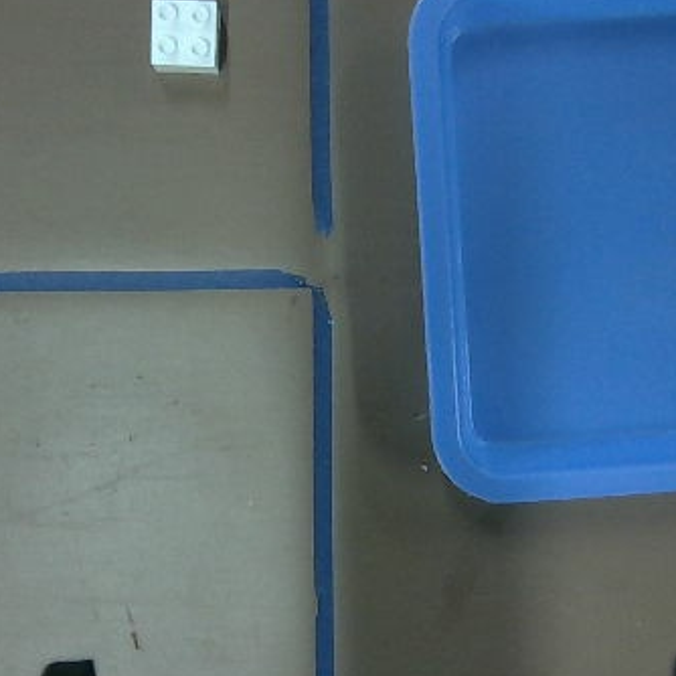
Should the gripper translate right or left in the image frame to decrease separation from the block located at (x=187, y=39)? left
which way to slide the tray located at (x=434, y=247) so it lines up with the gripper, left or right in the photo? left
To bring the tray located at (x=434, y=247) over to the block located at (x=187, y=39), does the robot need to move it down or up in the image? up
